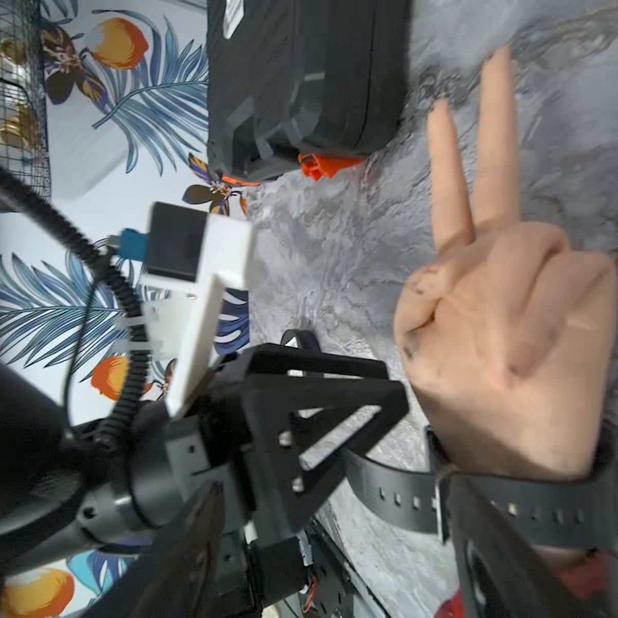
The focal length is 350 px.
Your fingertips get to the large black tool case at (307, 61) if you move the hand 2.2 centimeters to the left, 11.8 centimeters up and 20.2 centimeters forward.
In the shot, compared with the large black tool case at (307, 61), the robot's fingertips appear lower.
